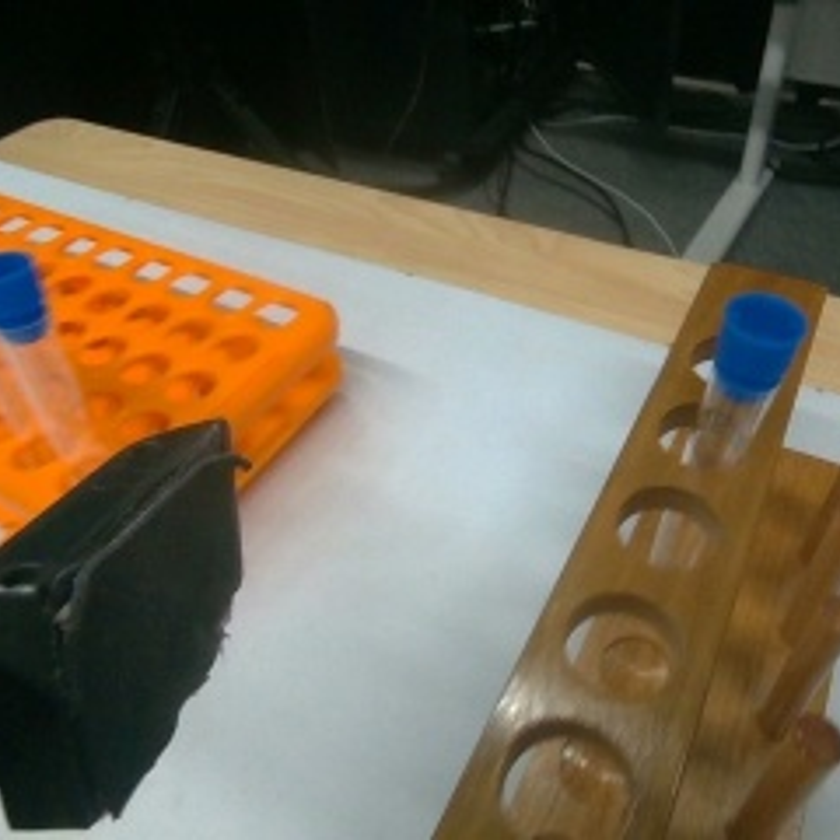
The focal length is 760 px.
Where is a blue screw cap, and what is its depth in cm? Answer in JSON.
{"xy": [761, 334], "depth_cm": 14.9}
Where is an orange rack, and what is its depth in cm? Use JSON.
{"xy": [194, 341], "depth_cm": 28.9}
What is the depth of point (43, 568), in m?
0.060
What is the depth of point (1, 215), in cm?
35.1
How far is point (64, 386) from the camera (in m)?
0.209
